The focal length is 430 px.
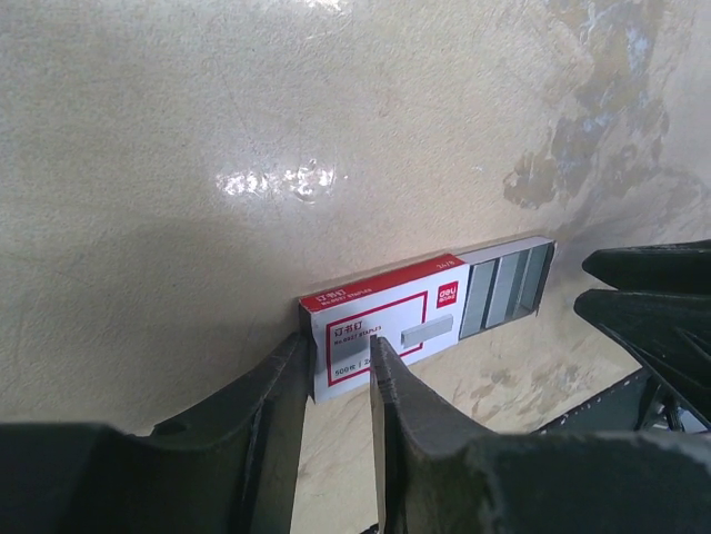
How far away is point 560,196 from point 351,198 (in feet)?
0.380

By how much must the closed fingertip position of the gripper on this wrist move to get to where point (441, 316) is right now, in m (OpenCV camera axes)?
(0.039, -0.006, 0.023)

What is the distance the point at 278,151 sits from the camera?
4.69 inches

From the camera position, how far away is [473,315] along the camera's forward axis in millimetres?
185

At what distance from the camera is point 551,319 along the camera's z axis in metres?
0.248

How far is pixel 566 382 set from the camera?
299 millimetres

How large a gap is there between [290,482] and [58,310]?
2.80 inches

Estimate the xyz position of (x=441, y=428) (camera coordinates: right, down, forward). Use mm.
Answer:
(13, 26, 72)

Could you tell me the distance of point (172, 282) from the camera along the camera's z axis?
0.118 m

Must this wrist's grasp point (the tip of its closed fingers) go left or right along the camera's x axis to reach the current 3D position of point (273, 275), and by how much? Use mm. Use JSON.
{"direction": "left", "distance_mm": 19}

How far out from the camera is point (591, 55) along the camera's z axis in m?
0.173

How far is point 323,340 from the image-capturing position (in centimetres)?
14.3

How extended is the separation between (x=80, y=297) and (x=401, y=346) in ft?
0.348

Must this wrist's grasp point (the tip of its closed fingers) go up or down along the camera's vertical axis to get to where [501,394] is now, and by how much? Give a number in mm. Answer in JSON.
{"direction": "down", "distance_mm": 48}

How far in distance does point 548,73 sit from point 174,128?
137 millimetres

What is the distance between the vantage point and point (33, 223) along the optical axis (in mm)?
95

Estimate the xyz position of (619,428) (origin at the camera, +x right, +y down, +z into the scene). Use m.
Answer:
(0.242, 0.149, 0.405)

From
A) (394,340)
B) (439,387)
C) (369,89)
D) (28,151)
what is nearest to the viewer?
(28,151)

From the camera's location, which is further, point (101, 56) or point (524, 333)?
point (524, 333)

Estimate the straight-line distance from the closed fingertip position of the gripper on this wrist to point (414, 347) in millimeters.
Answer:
37

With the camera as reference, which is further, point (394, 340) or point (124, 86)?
point (394, 340)

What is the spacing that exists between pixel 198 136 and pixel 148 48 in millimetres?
21

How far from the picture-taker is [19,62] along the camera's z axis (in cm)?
8.3

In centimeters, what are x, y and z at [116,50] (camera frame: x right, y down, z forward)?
(-5.2, -4.6, 9.1)

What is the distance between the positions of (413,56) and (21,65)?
0.318ft

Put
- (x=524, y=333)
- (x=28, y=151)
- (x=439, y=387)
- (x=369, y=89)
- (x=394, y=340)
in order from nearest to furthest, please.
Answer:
(x=28, y=151) < (x=369, y=89) < (x=394, y=340) < (x=439, y=387) < (x=524, y=333)
